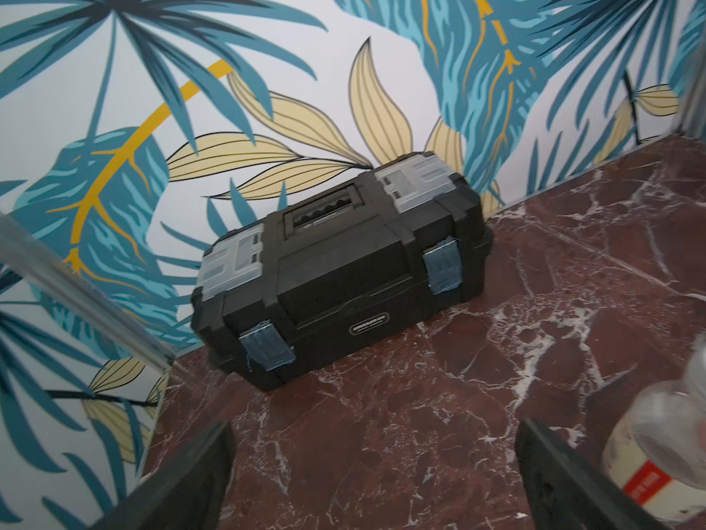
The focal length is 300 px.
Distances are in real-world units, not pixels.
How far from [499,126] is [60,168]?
69.2cm

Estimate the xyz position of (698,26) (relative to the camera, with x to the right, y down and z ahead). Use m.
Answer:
(0.635, -0.410, 0.496)

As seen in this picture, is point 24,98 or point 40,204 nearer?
point 24,98

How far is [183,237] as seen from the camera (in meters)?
0.530

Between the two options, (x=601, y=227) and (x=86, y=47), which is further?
(x=601, y=227)

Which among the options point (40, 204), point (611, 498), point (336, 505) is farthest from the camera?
point (40, 204)

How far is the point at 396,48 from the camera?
44.0cm

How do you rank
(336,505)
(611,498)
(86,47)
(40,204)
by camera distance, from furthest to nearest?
(40,204), (86,47), (336,505), (611,498)

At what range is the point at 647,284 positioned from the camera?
0.385 meters

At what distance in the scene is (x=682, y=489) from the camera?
189 millimetres

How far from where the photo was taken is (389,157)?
52.6 centimetres

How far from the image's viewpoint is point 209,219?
521 millimetres

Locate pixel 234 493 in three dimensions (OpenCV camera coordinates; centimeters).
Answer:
(-15.0, 27.6, 39.7)

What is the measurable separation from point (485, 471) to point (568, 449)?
30.6cm

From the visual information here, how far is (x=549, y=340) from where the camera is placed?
38.1cm

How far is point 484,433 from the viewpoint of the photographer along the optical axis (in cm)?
33.8

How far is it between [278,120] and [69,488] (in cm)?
55.8

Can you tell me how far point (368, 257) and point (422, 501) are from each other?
0.260m

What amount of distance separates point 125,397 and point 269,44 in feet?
1.945

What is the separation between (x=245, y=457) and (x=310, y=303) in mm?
227

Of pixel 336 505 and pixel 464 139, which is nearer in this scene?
pixel 336 505

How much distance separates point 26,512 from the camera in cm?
38.4

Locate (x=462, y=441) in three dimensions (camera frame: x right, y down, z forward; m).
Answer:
(0.130, 0.194, 0.342)
